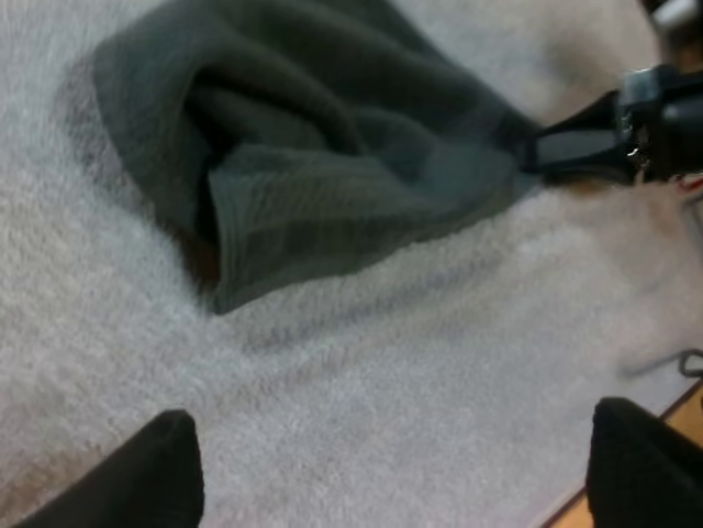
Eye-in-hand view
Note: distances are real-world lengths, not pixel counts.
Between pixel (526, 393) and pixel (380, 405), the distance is 110 mm.
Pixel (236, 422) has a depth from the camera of 302 mm.
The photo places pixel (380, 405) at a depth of 348 mm.
